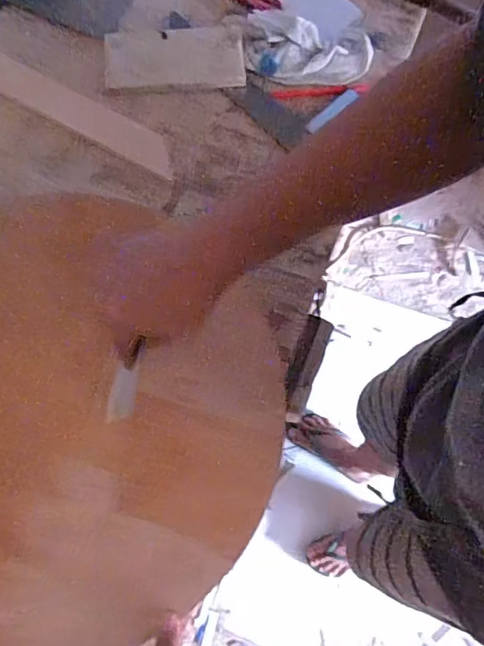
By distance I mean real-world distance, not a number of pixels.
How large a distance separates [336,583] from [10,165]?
115.6 centimetres

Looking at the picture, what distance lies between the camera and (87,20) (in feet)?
2.27

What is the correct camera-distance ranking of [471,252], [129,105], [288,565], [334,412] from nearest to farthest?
[129,105] < [288,565] < [334,412] < [471,252]

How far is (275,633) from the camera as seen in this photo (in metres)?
1.17

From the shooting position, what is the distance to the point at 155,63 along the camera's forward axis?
668 millimetres

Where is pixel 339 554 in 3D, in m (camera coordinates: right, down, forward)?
(0.235, 0.562, 1.165)

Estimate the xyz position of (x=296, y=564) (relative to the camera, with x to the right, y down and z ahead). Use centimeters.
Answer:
(13.8, 61.2, 121.4)

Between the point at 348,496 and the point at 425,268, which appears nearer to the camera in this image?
the point at 348,496

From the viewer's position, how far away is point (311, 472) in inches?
49.99

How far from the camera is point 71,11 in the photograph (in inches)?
27.41

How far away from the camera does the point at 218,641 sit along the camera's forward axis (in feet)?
3.78

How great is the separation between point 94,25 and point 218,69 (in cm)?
18.4

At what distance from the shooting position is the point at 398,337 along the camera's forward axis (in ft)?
4.61

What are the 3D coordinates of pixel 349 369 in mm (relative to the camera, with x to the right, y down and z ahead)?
(302, 133, 1388)

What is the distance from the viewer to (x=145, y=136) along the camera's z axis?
0.66m

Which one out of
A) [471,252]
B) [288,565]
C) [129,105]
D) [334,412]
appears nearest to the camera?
[129,105]

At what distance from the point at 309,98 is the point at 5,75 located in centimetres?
40.5

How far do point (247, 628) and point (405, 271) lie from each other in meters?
1.06

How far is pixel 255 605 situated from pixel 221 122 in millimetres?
1098

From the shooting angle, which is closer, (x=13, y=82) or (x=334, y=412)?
(x=13, y=82)

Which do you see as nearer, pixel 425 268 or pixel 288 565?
pixel 288 565

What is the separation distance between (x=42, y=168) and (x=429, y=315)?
3.652 ft

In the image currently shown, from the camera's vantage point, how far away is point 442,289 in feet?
4.74
